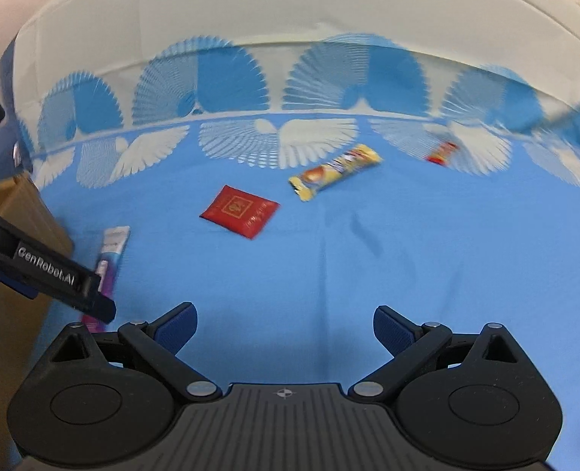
I want to know how far pixel [217, 268] is from the camera. No need to be exact.
Approx. 271 millimeters
Where along the depth axis is pixel [253, 228], counting from the camera? No need to be exact.
Approx. 301 millimeters
Pixel [156, 315] or pixel [396, 184]: which one is farther away from the camera?
Pixel [396, 184]
Distance of pixel [130, 230] from the lens? No need to be exact.
Approx. 317 millimeters
what is distance of pixel [152, 301] to the camera
No need to be exact.
Approx. 248 millimeters
Give the depth of pixel [310, 167] relative to the camera. No need to be exact.
Approx. 368 millimeters
